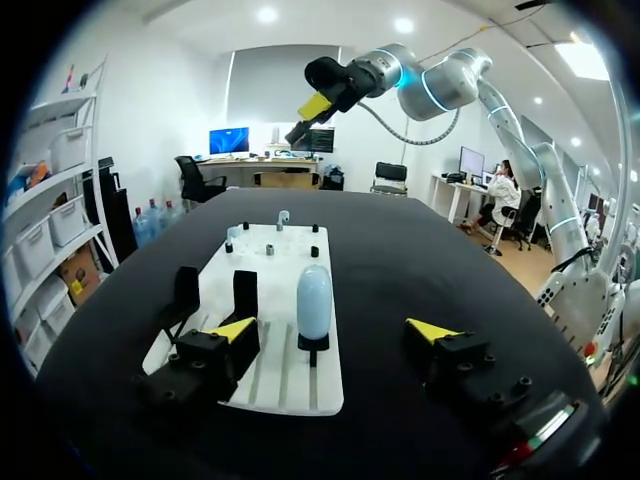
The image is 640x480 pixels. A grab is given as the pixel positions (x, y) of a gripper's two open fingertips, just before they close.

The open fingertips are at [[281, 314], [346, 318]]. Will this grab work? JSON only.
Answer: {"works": true}

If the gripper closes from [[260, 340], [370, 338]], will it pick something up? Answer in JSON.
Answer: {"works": false, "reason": "misses"}

